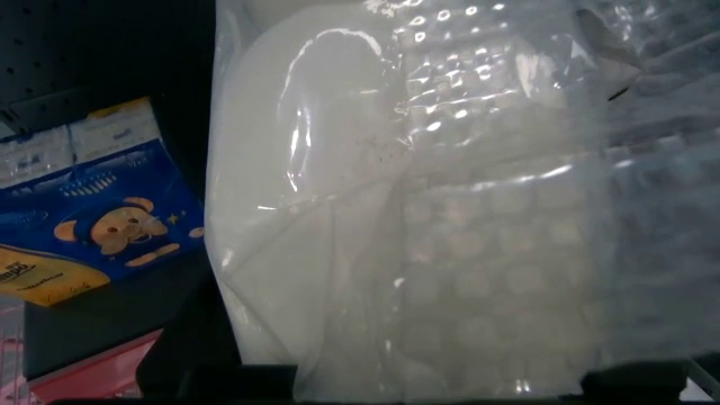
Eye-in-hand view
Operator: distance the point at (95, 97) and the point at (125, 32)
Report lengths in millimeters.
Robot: 96
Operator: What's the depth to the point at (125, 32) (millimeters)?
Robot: 416
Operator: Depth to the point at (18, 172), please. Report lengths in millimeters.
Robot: 229
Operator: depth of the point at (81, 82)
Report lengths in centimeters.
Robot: 43.6
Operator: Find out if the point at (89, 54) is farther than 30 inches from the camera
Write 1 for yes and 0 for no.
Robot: 0
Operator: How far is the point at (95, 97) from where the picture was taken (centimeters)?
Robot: 45.4
